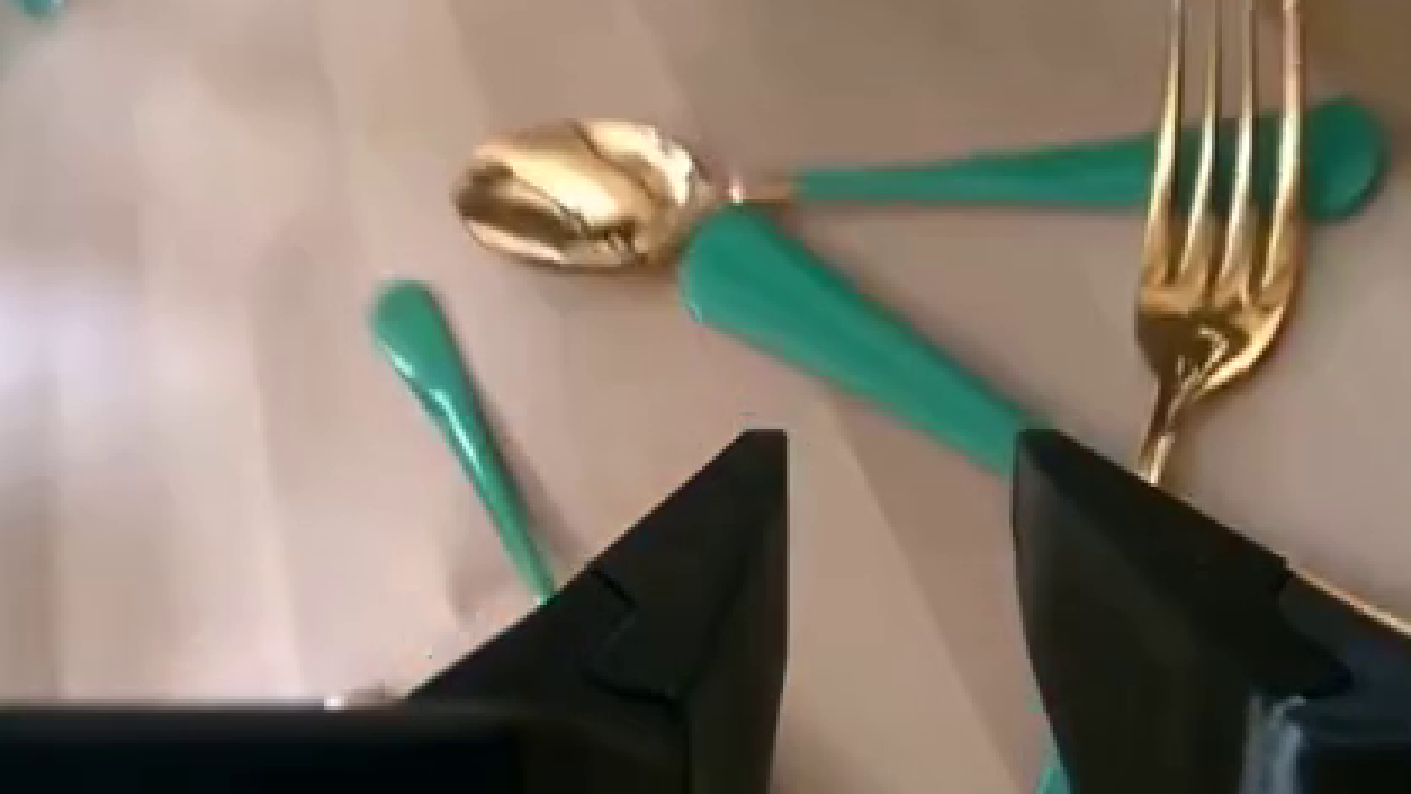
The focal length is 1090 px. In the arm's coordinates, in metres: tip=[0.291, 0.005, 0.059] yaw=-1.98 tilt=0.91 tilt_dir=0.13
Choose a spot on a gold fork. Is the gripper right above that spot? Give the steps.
Gold fork: at (1220, 224)
Spot straight below the gripper: (1107, 550)
Gap right in the picture ≈ 0.023 m
Gap up in the picture ≈ 0.044 m
Picture right, in the arm's axes = (cos(yaw), sin(yaw)) = (cos(-1.98), sin(-1.98)) = (-0.398, -0.917)
Picture up, in the arm's axes = (-sin(yaw), cos(yaw)) = (0.917, -0.398)
Move = gap right × picture right + gap up × picture up = 0.023 × (-0.398, -0.917) + 0.044 × (0.917, -0.398) = (0.031, -0.039) m
New position = tip + move = (0.291, 0.005) + (0.031, -0.039) = (0.322, -0.034) m
Distance to move = √(0.031² + (-0.039)²) = 0.050 m
Lined up (within 0.02 m)? 0.050 ≥ 0.02, so no
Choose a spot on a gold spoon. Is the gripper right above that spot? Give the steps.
Gold spoon: at (578, 194)
Spot straight below the gripper: (1107, 550)
Gap right in the picture ≈ -0.095 m
Gap up in the picture ≈ 0.076 m
Picture right, in the arm's axes = (cos(yaw), sin(yaw)) = (cos(-1.98), sin(-1.98)) = (-0.398, -0.917)
Picture up, in the arm's axes = (-sin(yaw), cos(yaw)) = (0.917, -0.398)
Move = gap right × picture right + gap up × picture up = -0.095 × (-0.398, -0.917) + 0.076 × (0.917, -0.398) = (0.108, 0.057) m
New position = tip + move = (0.291, 0.005) + (0.108, 0.057) = (0.399, 0.062) m
Distance to move = √(0.108² + 0.057²) = 0.122 m
Lined up (within 0.02 m)? 0.122 ≥ 0.02, so no
